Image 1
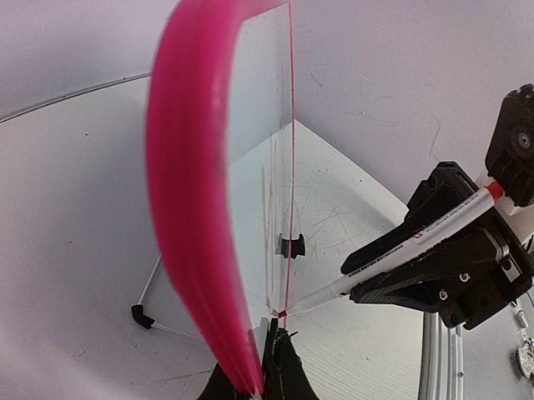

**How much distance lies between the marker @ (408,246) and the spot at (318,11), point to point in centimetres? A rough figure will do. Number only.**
67

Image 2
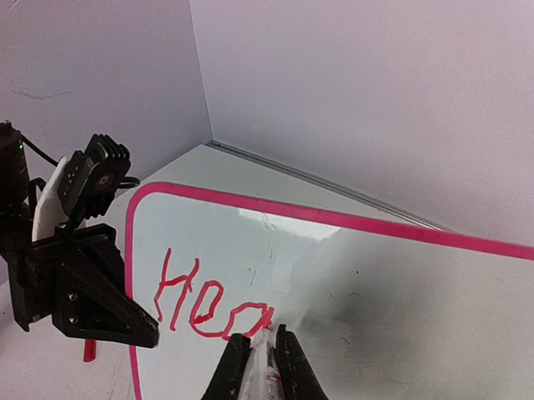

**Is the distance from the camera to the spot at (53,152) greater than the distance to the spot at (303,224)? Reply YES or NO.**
YES

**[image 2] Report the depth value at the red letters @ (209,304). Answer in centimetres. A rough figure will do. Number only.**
15

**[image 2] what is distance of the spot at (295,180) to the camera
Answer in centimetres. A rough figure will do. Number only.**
58

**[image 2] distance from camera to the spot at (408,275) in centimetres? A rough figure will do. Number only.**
12

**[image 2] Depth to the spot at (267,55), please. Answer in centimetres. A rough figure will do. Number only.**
52

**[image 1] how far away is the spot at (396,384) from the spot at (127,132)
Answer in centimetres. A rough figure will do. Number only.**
53

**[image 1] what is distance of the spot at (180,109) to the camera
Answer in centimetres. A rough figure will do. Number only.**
5

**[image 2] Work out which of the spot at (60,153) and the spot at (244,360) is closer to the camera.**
spot at (244,360)

